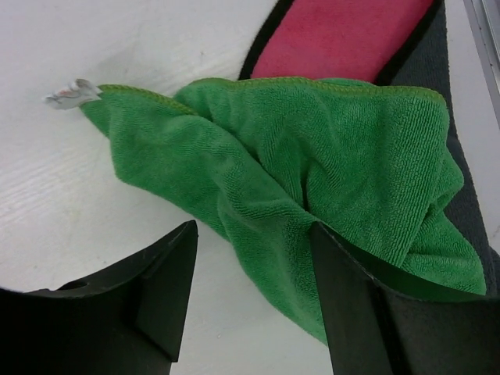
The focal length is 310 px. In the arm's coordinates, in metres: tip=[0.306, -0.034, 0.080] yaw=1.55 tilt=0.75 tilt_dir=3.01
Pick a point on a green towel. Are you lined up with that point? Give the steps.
Green towel: at (264, 158)
Where the gripper would land if lowered straight down: (250, 222)
Gap right in the image ~ 0.009 m
Gap up in the image ~ 0.034 m
Image right, in the arm's axes = (cos(yaw), sin(yaw)) = (cos(1.55), sin(1.55)) = (0.021, 1.000)
Image up, in the arm's axes = (-sin(yaw), cos(yaw)) = (-1.000, 0.021)
Move = gap right * image right + gap up * image up = 0.009 * (0.021, 1.000) + 0.034 * (-1.000, 0.021) = (-0.034, 0.010) m
New position = tip + move = (0.306, -0.034) + (-0.034, 0.010) = (0.272, -0.024) m
Distance to move = sqrt((-0.034)**2 + 0.010**2) = 0.035 m
Lined up (within 0.02 m)? 0.035 >= 0.02, so no
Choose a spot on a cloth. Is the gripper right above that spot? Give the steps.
Cloth: at (325, 38)
Where the gripper would land if lowered straight down: (250, 222)
Gap right in the image ~ 0.054 m
Gap up in the image ~ 0.111 m
Image right, in the arm's axes = (cos(yaw), sin(yaw)) = (cos(1.55), sin(1.55)) = (0.021, 1.000)
Image up, in the arm's axes = (-sin(yaw), cos(yaw)) = (-1.000, 0.021)
Move = gap right * image right + gap up * image up = 0.054 * (0.021, 1.000) + 0.111 * (-1.000, 0.021) = (-0.110, 0.056) m
New position = tip + move = (0.306, -0.034) + (-0.110, 0.056) = (0.196, 0.022) m
Distance to move = sqrt((-0.110)**2 + 0.056**2) = 0.123 m
Lined up (within 0.02 m)? 0.123 >= 0.02, so no
